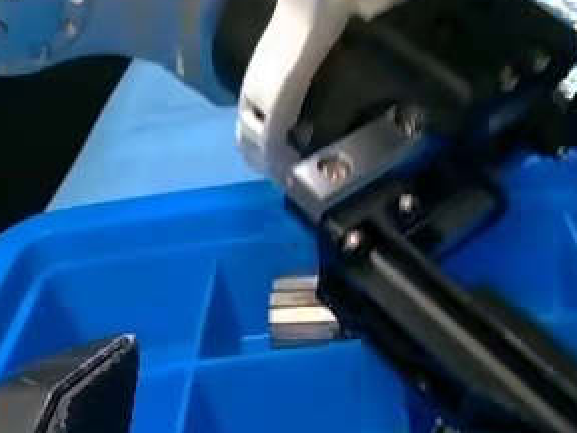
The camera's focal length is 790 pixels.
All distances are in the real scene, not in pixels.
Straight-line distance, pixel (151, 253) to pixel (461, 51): 12 cm.
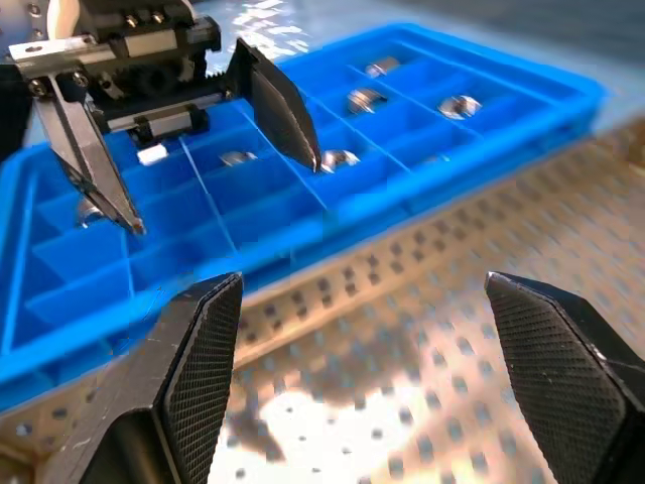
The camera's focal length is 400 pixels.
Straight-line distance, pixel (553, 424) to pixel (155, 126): 17 cm.
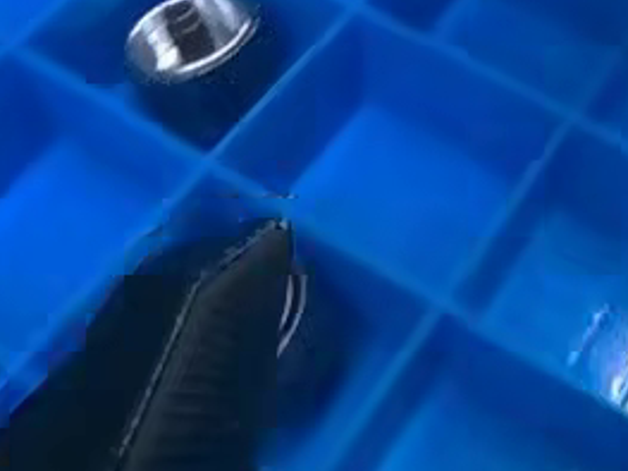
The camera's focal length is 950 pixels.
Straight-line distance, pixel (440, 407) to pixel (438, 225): 5 cm.
